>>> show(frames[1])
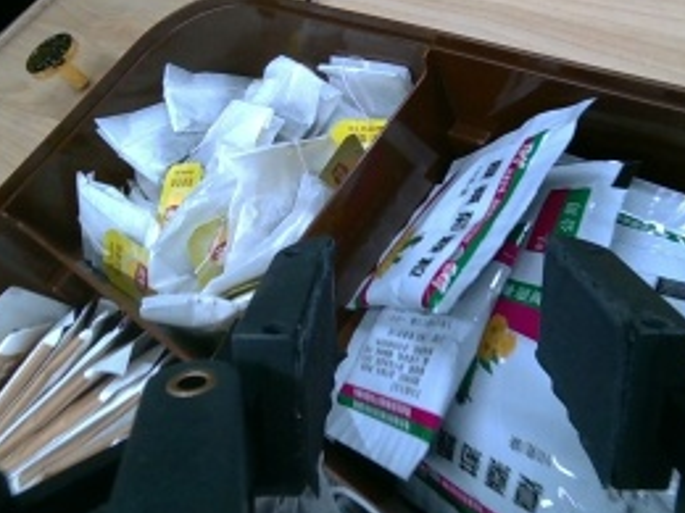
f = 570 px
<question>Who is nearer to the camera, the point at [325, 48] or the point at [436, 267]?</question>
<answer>The point at [436, 267].</answer>
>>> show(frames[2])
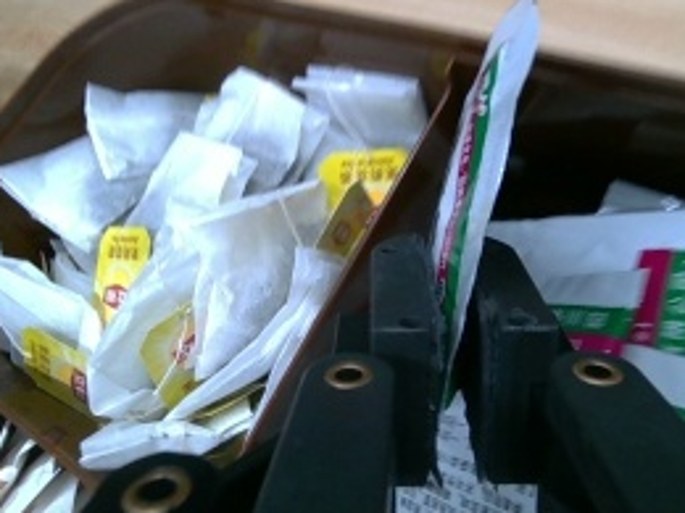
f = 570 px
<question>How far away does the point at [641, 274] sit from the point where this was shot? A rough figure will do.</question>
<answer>About 12 cm.</answer>
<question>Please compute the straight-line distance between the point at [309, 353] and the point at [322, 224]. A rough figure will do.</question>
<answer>About 3 cm.</answer>
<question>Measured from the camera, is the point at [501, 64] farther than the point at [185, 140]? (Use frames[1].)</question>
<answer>No.</answer>
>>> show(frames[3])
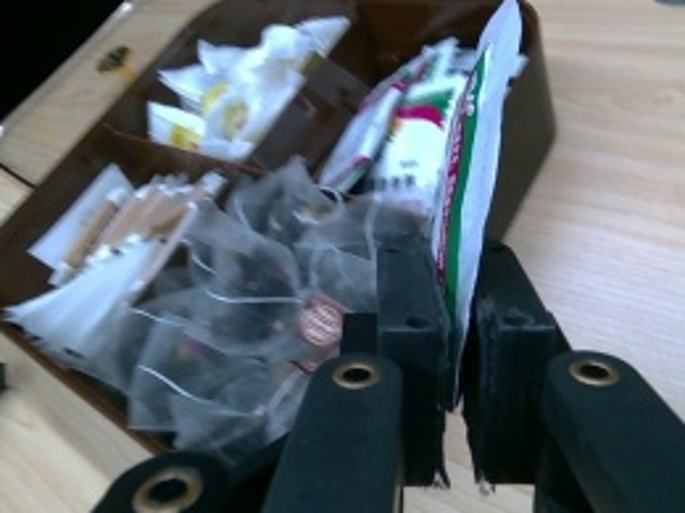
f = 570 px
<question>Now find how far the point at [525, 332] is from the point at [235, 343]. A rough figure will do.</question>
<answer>About 18 cm.</answer>
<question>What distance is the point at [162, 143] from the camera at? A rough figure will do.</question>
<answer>About 34 cm.</answer>
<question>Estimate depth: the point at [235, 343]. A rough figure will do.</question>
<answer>About 24 cm.</answer>
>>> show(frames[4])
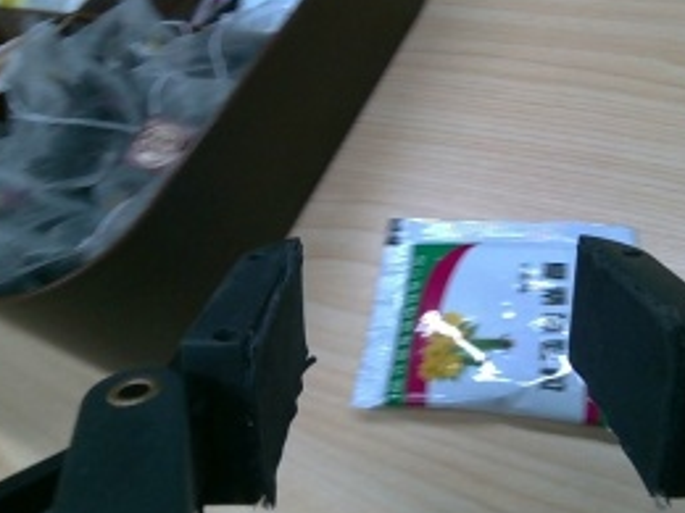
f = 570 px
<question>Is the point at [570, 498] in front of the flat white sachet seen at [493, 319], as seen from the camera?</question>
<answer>Yes.</answer>
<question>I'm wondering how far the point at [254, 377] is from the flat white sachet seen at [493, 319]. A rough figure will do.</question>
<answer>About 12 cm.</answer>
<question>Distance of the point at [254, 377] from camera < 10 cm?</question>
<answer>Yes.</answer>
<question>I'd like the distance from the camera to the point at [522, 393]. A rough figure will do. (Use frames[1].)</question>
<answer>About 14 cm.</answer>
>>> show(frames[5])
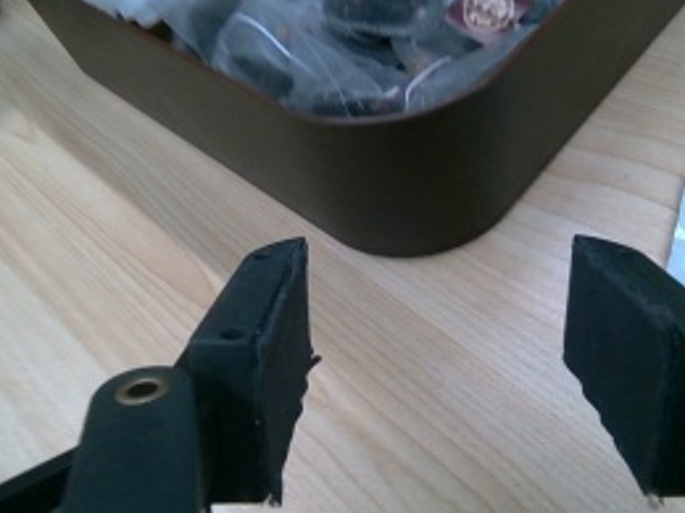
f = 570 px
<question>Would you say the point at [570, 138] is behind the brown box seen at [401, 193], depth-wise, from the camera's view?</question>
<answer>Yes.</answer>
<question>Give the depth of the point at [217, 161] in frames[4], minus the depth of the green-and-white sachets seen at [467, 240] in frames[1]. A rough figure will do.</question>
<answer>3 cm.</answer>
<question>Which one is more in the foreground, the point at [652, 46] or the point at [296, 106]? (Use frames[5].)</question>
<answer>The point at [296, 106].</answer>
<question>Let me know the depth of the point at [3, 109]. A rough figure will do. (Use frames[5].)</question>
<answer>About 29 cm.</answer>
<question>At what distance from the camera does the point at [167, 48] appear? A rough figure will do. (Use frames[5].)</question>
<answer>About 17 cm.</answer>
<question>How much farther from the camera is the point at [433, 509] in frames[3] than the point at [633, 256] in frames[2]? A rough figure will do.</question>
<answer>10 cm.</answer>
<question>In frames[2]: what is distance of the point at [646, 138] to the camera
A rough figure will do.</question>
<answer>About 12 cm.</answer>
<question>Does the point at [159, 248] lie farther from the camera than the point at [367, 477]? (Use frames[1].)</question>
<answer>Yes.</answer>
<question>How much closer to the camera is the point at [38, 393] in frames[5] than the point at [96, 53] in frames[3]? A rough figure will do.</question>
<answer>38 cm.</answer>
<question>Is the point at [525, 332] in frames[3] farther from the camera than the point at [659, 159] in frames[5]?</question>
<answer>No.</answer>
